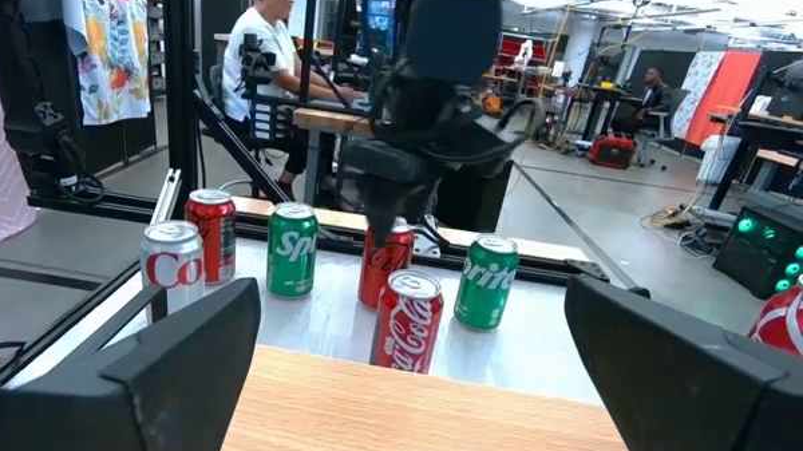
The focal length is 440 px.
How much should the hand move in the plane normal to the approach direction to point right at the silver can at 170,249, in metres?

Move the gripper 0.226 metres left and 0.126 metres down.

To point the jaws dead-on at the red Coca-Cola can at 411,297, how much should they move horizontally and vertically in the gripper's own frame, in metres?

Go 0.026 metres right and 0.156 metres down.

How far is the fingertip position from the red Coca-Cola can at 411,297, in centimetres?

The red Coca-Cola can at 411,297 is 32.1 centimetres away.

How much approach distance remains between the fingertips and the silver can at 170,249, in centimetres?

32.6 centimetres more.

